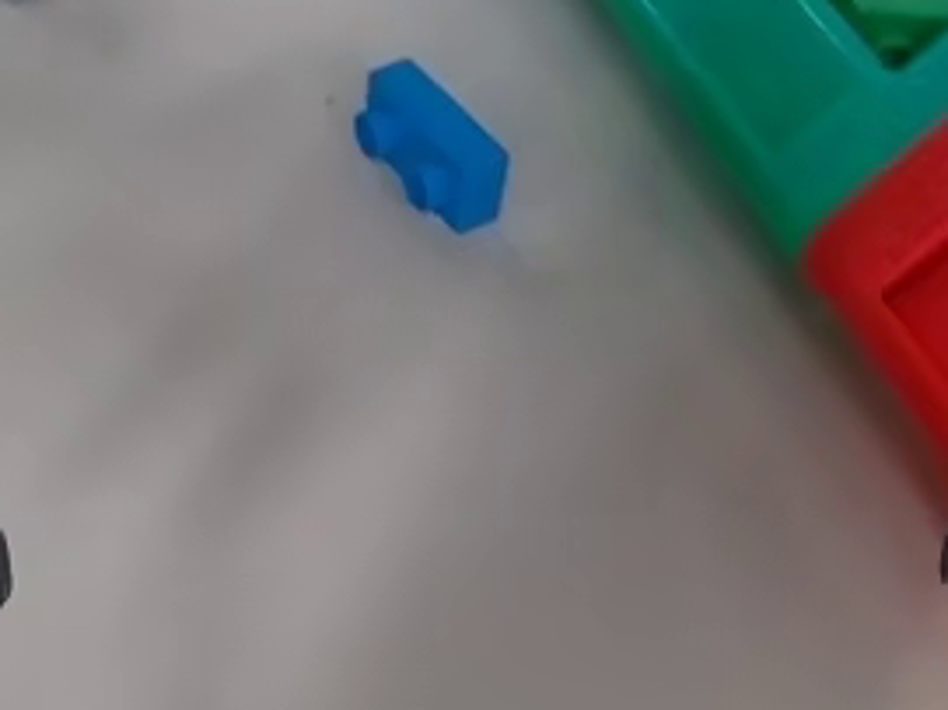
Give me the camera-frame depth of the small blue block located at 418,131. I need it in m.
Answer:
0.241 m.
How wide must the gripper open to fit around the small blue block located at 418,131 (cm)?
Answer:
1.6 cm.
